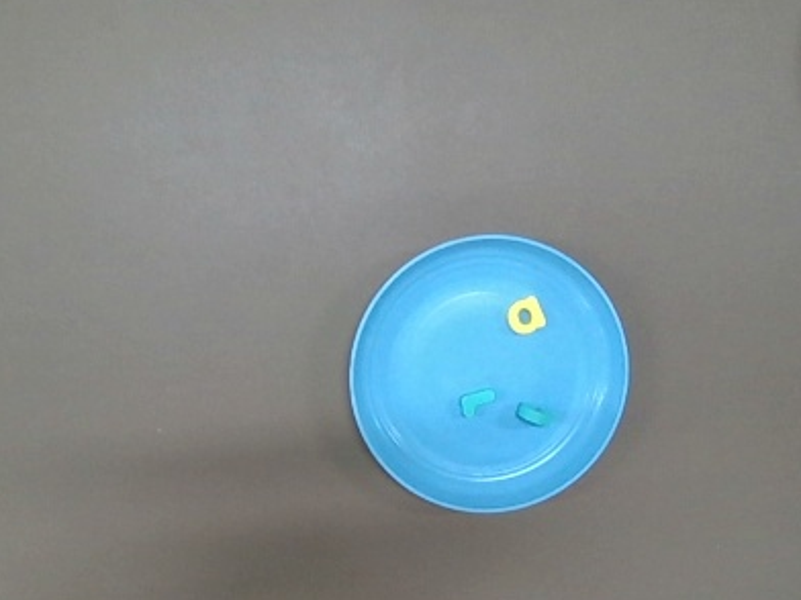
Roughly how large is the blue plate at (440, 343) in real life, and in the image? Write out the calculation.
True span ≈ 19.7 cm
Edges: (350, 373), (628, 373)
Span in the image = 628 − 350 = 278 px
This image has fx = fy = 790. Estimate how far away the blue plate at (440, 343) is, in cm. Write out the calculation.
Distance = focal length × true span ÷ span in the image = 790 × 19.7 ÷ 278 = 56.0 cm
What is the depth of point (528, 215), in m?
0.566
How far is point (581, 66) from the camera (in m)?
0.552
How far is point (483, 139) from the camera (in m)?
0.557
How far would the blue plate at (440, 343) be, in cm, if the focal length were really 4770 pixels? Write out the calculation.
Distance = focal length × true span ÷ span in the image = 4770 × 19.7 ÷ 278 = 338.0 cm
